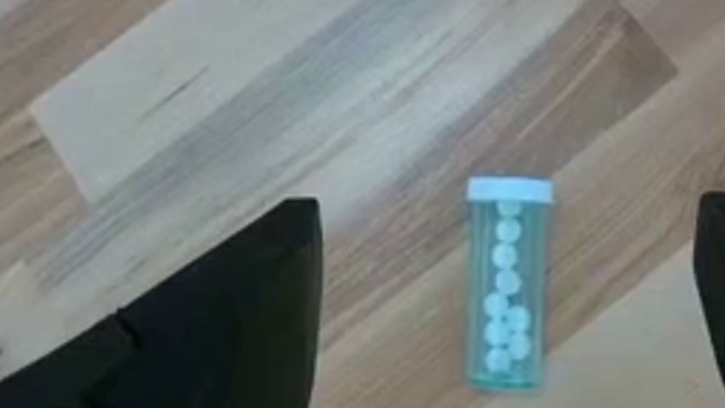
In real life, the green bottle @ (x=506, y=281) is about 66 mm long.
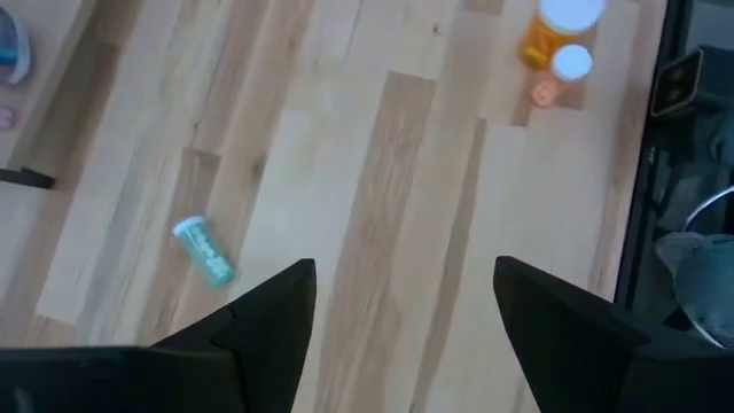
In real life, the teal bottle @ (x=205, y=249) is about 65 mm long.
